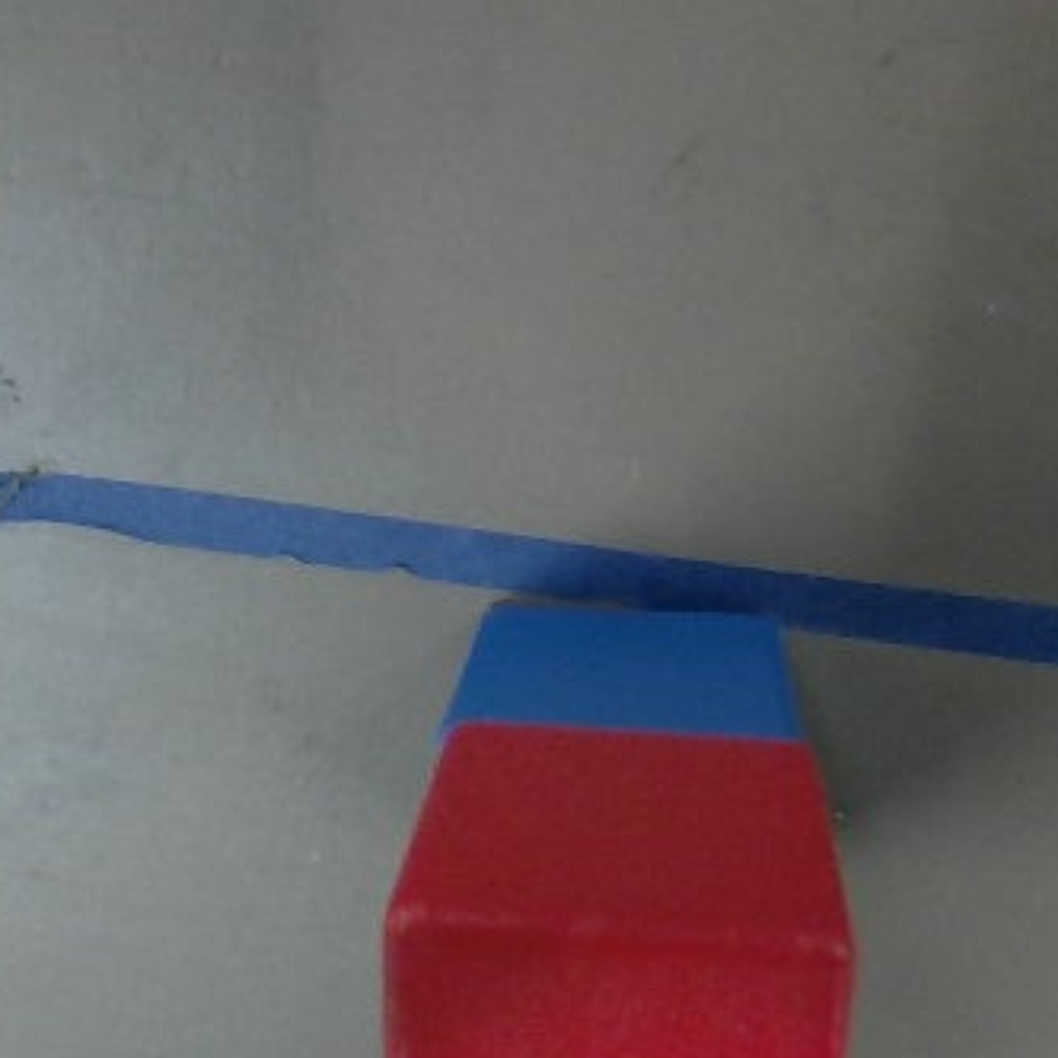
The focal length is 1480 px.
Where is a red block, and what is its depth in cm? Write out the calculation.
Location: (616, 922)
Edges: (385, 998), (847, 1024)
Size in pixels = √((847 − 385)² + (1024 − 998)²) = 463 px
Physical size ≈ 4.9 cm
Depth = focal length × physical size / size in pixels = 1480 × 4.9 / 463 = 15.7 cm
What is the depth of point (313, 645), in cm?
25.0
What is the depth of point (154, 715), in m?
0.258
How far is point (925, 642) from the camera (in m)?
0.240
